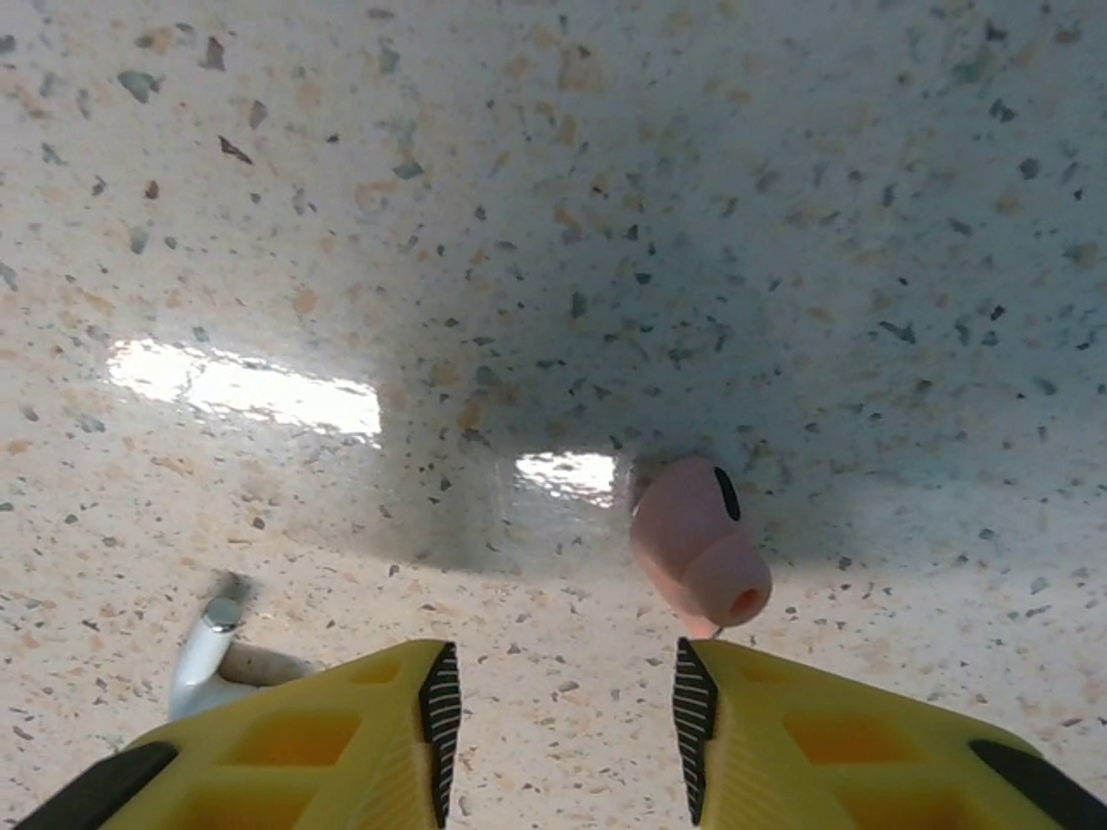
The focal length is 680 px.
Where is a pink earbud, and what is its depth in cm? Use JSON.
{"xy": [697, 554], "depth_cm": 8.8}
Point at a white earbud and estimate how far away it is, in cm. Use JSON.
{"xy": [204, 652], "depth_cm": 10.9}
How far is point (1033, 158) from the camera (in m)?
0.077
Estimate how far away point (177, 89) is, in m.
0.077
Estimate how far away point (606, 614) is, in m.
0.110
